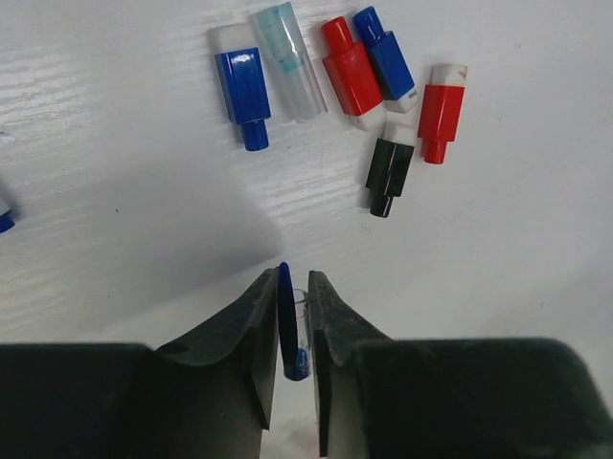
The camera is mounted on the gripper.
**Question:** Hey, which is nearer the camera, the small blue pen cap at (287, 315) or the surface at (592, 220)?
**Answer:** the small blue pen cap at (287, 315)

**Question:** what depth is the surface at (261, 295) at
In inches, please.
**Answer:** roughly 4.4 inches

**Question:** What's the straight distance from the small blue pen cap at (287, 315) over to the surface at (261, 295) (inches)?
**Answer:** roughly 0.9 inches

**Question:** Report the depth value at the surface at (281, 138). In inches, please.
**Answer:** roughly 5.7 inches

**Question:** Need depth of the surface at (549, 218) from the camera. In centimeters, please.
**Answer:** roughly 23.4 centimeters

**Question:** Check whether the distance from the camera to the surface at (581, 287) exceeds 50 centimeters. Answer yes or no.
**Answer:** no

